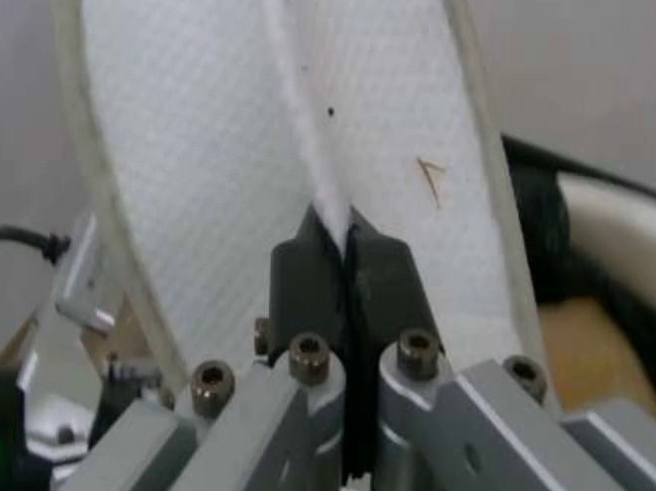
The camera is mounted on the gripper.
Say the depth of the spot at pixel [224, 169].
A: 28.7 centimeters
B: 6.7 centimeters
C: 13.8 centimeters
C: 13.8 centimeters
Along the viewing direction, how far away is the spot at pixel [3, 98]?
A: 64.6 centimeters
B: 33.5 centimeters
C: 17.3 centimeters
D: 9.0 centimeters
A: 64.6 centimeters
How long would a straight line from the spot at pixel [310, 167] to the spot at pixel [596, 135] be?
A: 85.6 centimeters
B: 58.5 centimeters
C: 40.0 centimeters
B: 58.5 centimeters
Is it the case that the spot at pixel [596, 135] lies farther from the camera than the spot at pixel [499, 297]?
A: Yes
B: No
A: Yes
